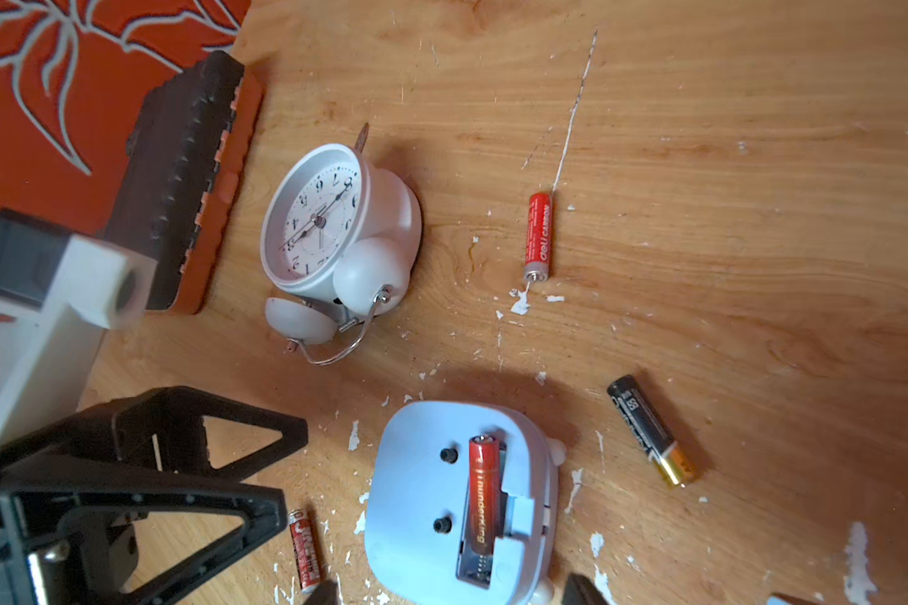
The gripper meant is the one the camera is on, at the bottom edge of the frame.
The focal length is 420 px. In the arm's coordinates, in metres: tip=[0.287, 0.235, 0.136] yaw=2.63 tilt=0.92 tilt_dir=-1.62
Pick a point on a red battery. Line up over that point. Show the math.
Red battery: pixel (540, 203)
Where the gripper would land: (589, 560)
Error right in the picture ≈ -0.007 m
Error up in the picture ≈ 0.177 m
Picture right, in the arm's axes = (cos(yaw), sin(yaw)) = (cos(2.63), sin(2.63)) = (-0.872, 0.490)
Picture up, in the arm's axes = (-sin(yaw), cos(yaw)) = (-0.490, -0.872)
Move = error right * picture right + error up * picture up = -0.007 * (-0.872, 0.490) + 0.177 * (-0.490, -0.872) = (-0.081, -0.158) m
Goal = tip + move = (0.287, 0.235) + (-0.081, -0.158) = (0.206, 0.077) m
Length of the move = sqrt((-0.081)^2 + (-0.158)^2) = 0.178 m
Lined up before the move (within 0.02 m)? 0.178 >= 0.02, so no
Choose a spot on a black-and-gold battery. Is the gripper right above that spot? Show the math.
Black-and-gold battery: pixel (627, 394)
Where the gripper would land: (589, 560)
Error right in the picture ≈ 0.027 m
Error up in the picture ≈ 0.068 m
Picture right, in the arm's axes = (cos(yaw), sin(yaw)) = (cos(2.63), sin(2.63)) = (-0.872, 0.490)
Picture up, in the arm's axes = (-sin(yaw), cos(yaw)) = (-0.490, -0.872)
Move = error right * picture right + error up * picture up = 0.027 * (-0.872, 0.490) + 0.068 * (-0.490, -0.872) = (-0.057, -0.046) m
Goal = tip + move = (0.287, 0.235) + (-0.057, -0.046) = (0.230, 0.189) m
Length of the move = sqrt((-0.057)^2 + (-0.046)^2) = 0.073 m
Lined up (within 0.02 m)? 0.073 >= 0.02, so no
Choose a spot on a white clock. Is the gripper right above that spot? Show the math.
White clock: pixel (341, 228)
Where the gripper would land: (589, 560)
Error right in the picture ≈ -0.133 m
Error up in the picture ≈ 0.188 m
Picture right, in the arm's axes = (cos(yaw), sin(yaw)) = (cos(2.63), sin(2.63)) = (-0.872, 0.490)
Picture up, in the arm's axes = (-sin(yaw), cos(yaw)) = (-0.490, -0.872)
Move = error right * picture right + error up * picture up = -0.133 * (-0.872, 0.490) + 0.188 * (-0.490, -0.872) = (0.024, -0.229) m
Goal = tip + move = (0.287, 0.235) + (0.024, -0.229) = (0.311, 0.006) m
Length of the move = sqrt(0.024^2 + (-0.229)^2) = 0.230 m
Lined up (within 0.02 m)? 0.230 >= 0.02, so no
